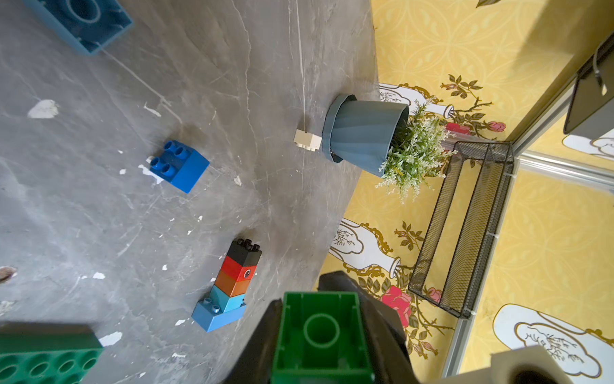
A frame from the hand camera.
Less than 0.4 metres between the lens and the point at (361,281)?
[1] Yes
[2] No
2
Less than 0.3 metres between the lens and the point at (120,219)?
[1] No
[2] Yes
2
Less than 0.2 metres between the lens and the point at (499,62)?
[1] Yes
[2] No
2
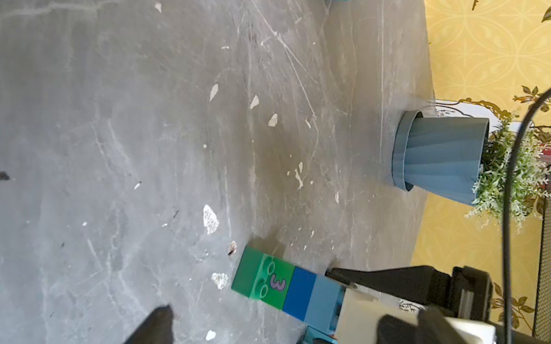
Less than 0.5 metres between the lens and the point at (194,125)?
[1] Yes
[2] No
1
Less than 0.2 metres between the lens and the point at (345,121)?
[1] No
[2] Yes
1
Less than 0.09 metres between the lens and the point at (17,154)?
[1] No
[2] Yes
1
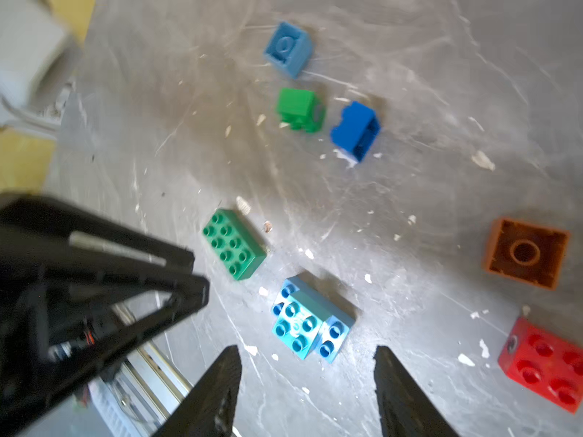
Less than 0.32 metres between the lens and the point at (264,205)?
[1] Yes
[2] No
1
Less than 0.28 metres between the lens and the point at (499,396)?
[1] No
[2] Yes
2
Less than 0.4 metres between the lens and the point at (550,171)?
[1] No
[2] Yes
2
